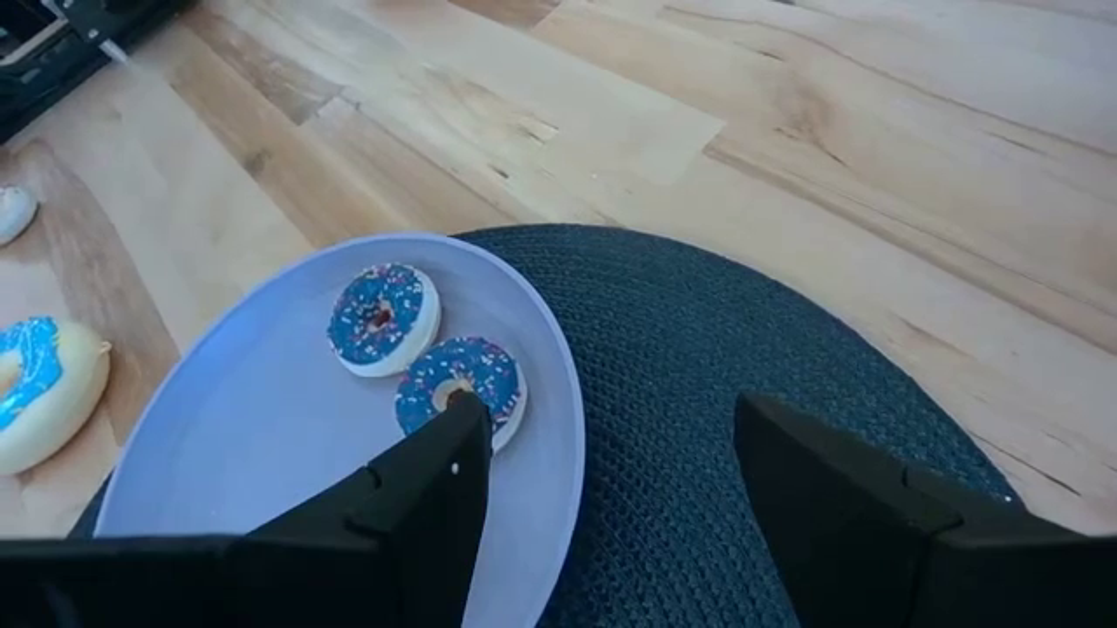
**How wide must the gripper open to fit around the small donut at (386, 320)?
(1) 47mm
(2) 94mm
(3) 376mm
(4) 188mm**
(1)

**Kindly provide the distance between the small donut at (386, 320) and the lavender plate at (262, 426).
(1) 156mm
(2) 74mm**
(2)

